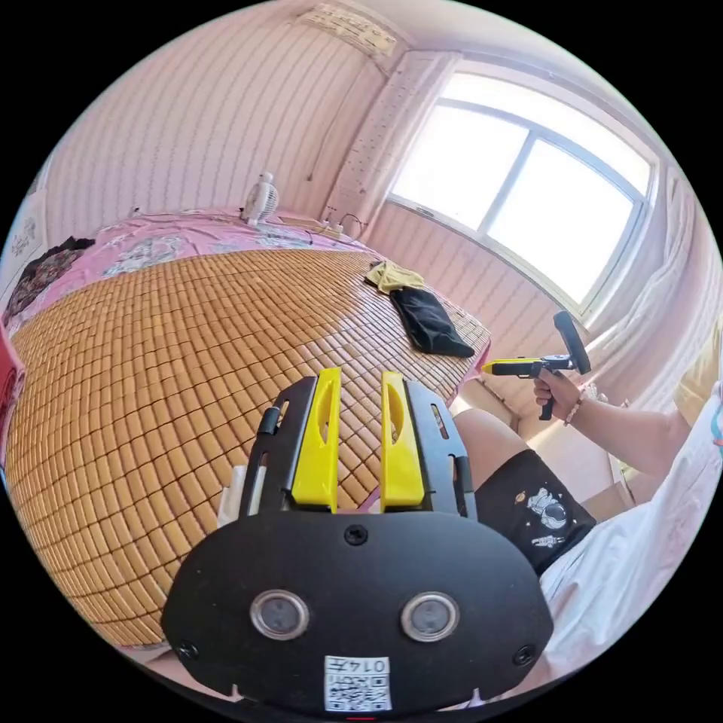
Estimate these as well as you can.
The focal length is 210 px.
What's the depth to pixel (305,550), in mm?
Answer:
40 mm
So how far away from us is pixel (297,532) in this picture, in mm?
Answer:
44 mm
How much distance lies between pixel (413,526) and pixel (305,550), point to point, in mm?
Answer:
29 mm
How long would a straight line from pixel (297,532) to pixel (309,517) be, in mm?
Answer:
6 mm
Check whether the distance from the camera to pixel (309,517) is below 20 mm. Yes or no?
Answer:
no
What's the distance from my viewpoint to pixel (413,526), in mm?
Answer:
47 mm
